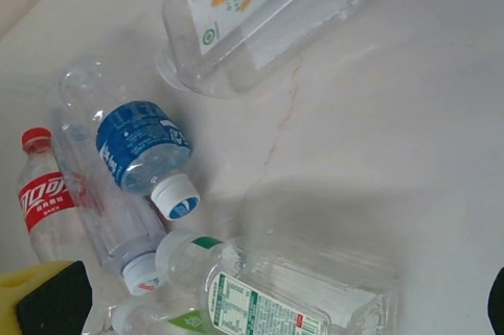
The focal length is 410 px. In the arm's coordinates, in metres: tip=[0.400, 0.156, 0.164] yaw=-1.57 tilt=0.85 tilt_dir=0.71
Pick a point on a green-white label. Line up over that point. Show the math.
Green-white label: at (276, 315)
Going straight down, the gripper lands at: (458, 235)
Offset right in the image ~ -0.072 m
Offset up in the image ~ -0.039 m
Image right, in the arm's axes = (cos(yaw), sin(yaw)) = (cos(-1.57), sin(-1.57)) = (0.001, -1.000)
Image up, in the arm's axes = (-sin(yaw), cos(yaw)) = (1.000, 0.001)
Move = offset right * image right + offset up * image up = -0.072 * (0.001, -1.000) + (-0.039) * (1.000, 0.001) = (-0.039, 0.072) m
New position = tip + move = (0.400, 0.156) + (-0.039, 0.072) = (0.361, 0.228) m
Distance to move = sqrt((-0.039)**2 + 0.072**2) = 0.082 m
Lined up already (within 0.02 m)? 0.082 >= 0.02, so no
